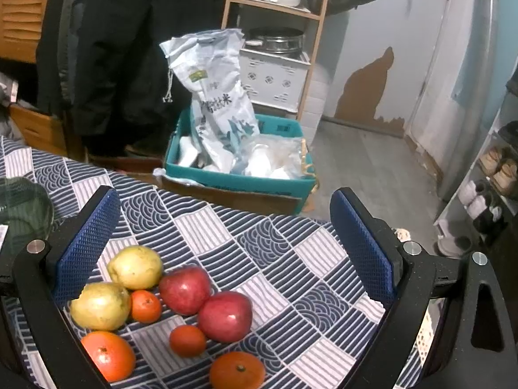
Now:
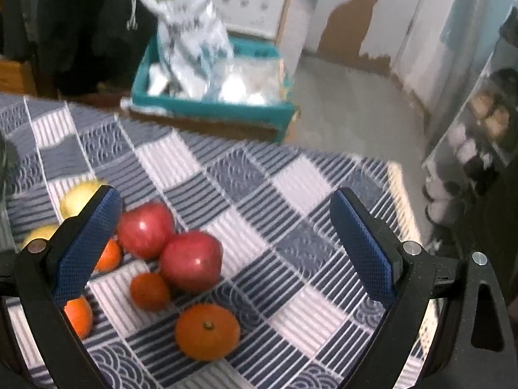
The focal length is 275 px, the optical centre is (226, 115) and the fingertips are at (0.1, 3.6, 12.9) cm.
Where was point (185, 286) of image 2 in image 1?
[220, 337]
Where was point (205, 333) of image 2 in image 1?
[237, 374]
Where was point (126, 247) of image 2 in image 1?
[167, 304]
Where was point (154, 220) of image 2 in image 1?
[195, 283]
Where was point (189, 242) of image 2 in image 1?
[224, 301]
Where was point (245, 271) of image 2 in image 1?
[269, 325]
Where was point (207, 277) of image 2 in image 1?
[239, 330]
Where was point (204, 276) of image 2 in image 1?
[237, 329]
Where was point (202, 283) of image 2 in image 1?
[236, 335]
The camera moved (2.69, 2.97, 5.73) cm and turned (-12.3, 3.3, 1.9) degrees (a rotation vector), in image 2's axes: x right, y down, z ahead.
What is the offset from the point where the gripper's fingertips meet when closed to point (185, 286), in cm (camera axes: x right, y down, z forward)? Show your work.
Match in image 1: (220, 337)
Lens distortion: too large to triangulate
Depth by eye ≈ 23.4 cm
Right of the camera ≈ -4.1 cm
Down from the camera ≈ 17.1 cm
Offset = (right, down, depth) - fingertips = (-4.1, 17.1, 23.4) - (0.1, 3.6, 12.9) = (-4.2, 13.5, 10.5) cm
Is that point where the fingertips would close? no
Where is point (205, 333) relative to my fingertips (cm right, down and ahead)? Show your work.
Match in image 1: (237, 374)
Lens distortion: too large to triangulate
Depth by eye ≈ 19.0 cm
Right of the camera ≈ -1.9 cm
Down from the camera ≈ 19.7 cm
Offset = (right, down, depth) - fingertips = (-1.9, 19.7, 19.0) - (0.1, 3.6, 12.9) = (-2.0, 16.1, 6.1) cm
Is that point where the fingertips would close? no
